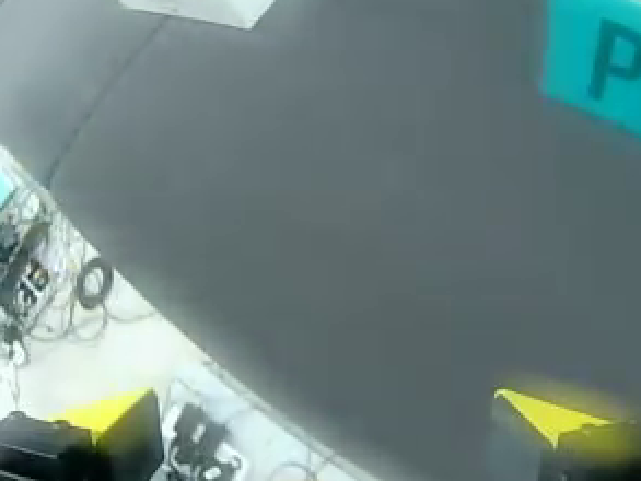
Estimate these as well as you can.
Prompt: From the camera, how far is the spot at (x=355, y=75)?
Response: About 507 millimetres

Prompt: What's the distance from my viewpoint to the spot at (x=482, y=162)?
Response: About 418 millimetres

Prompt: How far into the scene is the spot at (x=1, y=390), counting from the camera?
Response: About 1602 millimetres

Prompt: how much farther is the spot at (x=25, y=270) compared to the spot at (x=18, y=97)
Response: About 876 millimetres

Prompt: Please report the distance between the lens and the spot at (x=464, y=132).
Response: About 435 millimetres

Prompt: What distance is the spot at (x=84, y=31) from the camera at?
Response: About 811 millimetres

